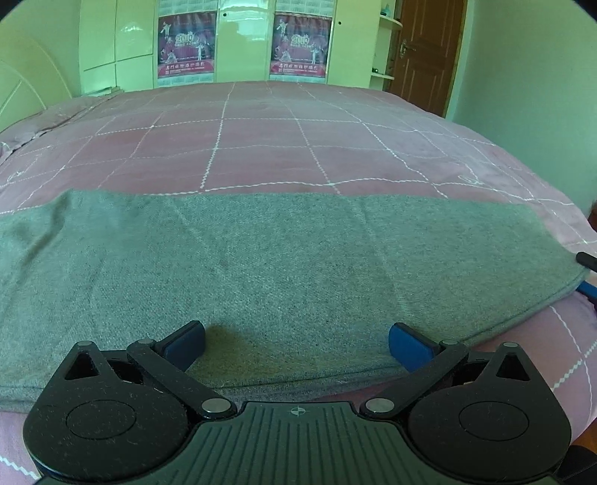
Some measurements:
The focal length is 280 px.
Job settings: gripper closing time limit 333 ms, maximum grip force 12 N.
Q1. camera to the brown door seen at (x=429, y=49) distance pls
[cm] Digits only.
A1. 185.3

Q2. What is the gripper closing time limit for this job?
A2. The gripper closing time limit is 333 ms.

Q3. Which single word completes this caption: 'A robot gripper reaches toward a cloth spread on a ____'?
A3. Bed

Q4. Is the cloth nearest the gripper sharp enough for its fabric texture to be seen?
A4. Yes, the cloth is in focus enough for its speckled texture to be visible.

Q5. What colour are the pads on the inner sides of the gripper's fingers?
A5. Blue

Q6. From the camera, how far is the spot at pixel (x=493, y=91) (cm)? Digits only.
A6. 174.6

